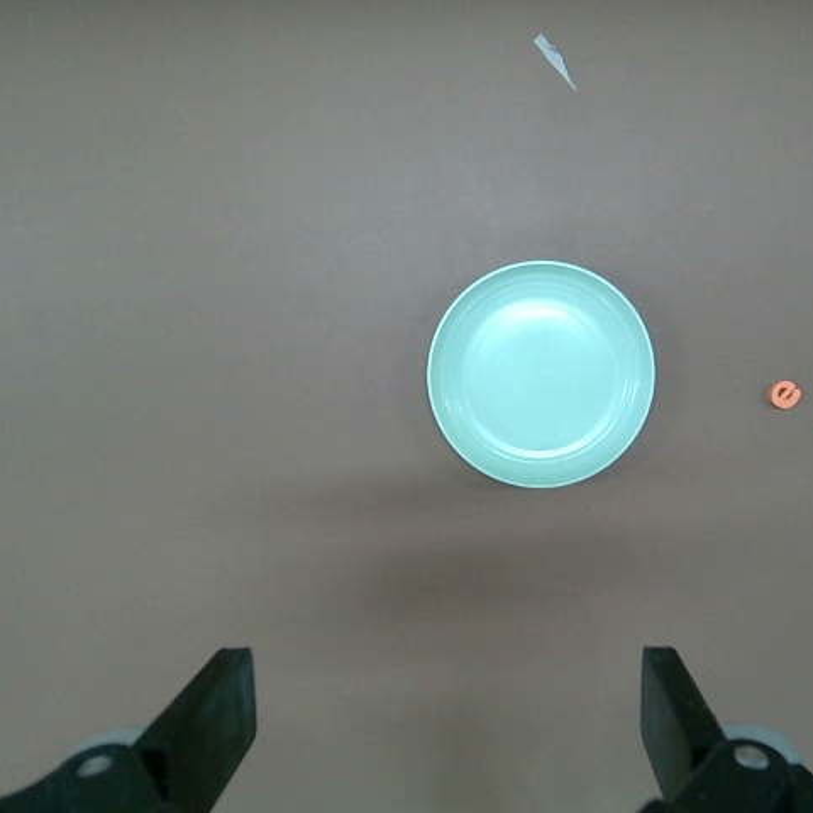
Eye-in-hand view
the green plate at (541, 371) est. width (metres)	0.197
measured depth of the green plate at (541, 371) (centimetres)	59.0
